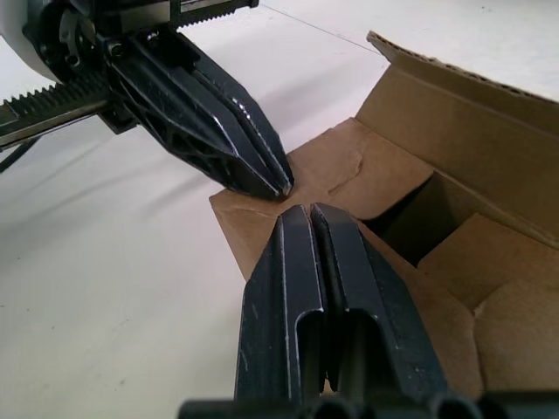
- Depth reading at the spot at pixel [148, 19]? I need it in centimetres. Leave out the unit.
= 12
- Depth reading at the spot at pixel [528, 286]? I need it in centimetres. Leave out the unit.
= 8
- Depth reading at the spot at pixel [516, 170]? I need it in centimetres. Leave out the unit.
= 9
